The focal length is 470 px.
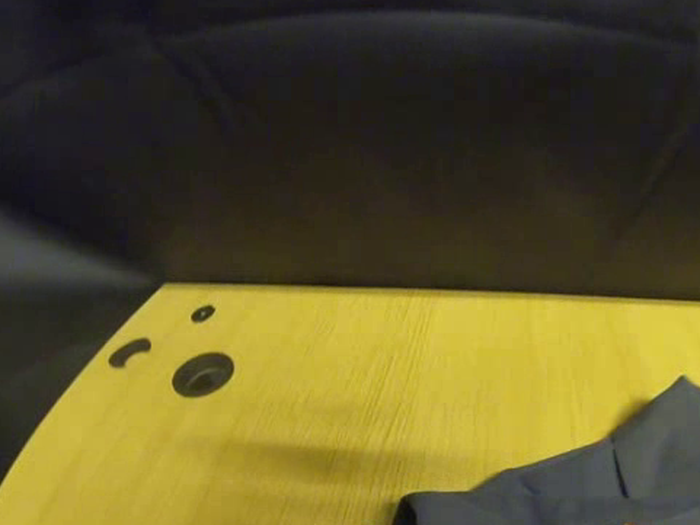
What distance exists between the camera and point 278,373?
328 millimetres

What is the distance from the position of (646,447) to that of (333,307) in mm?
267

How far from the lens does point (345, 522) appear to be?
21.1cm

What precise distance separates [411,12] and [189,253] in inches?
10.97

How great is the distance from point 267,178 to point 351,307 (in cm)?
14.0

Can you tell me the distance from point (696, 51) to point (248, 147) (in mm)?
276

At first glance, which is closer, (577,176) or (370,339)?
(577,176)

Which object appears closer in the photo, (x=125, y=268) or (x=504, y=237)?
(x=504, y=237)

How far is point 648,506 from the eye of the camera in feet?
0.567

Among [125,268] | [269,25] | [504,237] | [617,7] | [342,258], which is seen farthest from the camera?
[125,268]

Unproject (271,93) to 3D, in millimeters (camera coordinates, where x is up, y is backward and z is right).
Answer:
(116, -268, -54)

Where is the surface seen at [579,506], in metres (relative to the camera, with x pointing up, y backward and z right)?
(-0.142, -0.185, 0.111)

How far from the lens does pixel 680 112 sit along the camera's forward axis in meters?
0.206

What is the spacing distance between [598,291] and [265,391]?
267 millimetres

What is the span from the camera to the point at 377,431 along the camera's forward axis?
266 millimetres

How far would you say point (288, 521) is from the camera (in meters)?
0.217

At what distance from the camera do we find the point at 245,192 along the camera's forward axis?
33.0 centimetres

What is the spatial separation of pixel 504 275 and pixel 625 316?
106 mm

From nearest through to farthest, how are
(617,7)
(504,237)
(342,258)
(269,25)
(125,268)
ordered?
(617,7)
(269,25)
(504,237)
(342,258)
(125,268)

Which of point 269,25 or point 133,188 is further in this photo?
point 133,188

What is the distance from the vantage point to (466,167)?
0.277 meters

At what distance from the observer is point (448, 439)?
252 mm

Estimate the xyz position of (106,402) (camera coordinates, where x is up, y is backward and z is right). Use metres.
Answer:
(-0.112, -0.330, -0.207)
